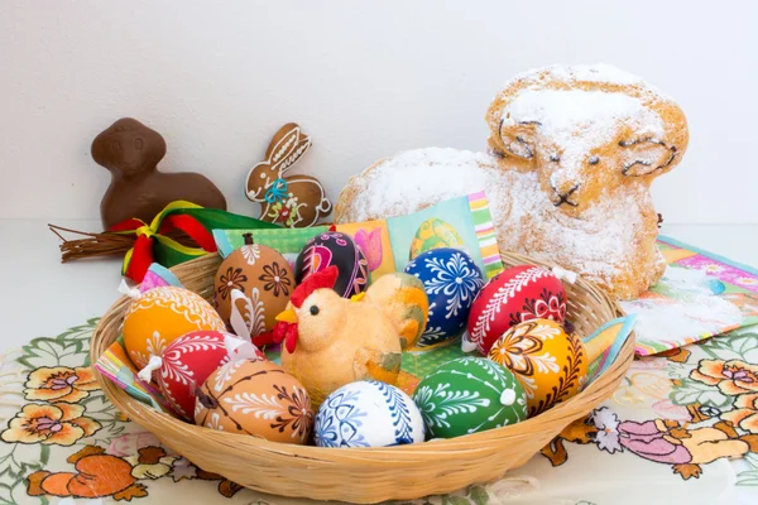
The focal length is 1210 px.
Q: Please verify whether the lens is less than 0.4 m from the lamb-shaped cake.
A: No
Q: Please verify whether the lens is less than 0.4 m from the painted easter egg located at (x=255, y=402).
A: No
Q: Please verify whether the lens is less than 0.5 m from the ceramic chicken figurine.
A: No
Q: Please verify whether the lens is less than 1.4 m from the spot at pixel (x=551, y=104).
A: Yes
Q: Please verify whether the lens is less than 0.39 m from the spot at pixel (x=392, y=54).
A: No
